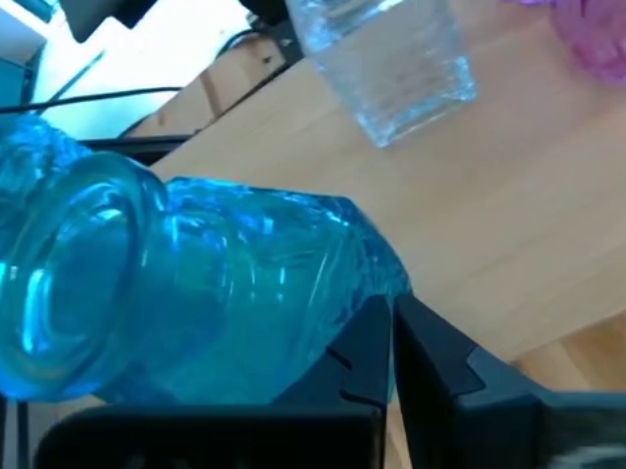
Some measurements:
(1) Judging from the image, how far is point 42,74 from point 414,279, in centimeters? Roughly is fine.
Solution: Roughly 325 centimeters.
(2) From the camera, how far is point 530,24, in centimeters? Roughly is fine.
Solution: Roughly 19 centimeters.
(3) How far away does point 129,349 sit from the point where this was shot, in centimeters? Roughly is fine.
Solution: Roughly 13 centimeters.
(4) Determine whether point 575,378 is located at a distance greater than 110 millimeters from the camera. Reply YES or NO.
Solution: YES.
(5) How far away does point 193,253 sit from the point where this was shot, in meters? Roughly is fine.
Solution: Roughly 0.14 meters.
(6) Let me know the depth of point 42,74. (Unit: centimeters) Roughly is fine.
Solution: Roughly 276 centimeters.
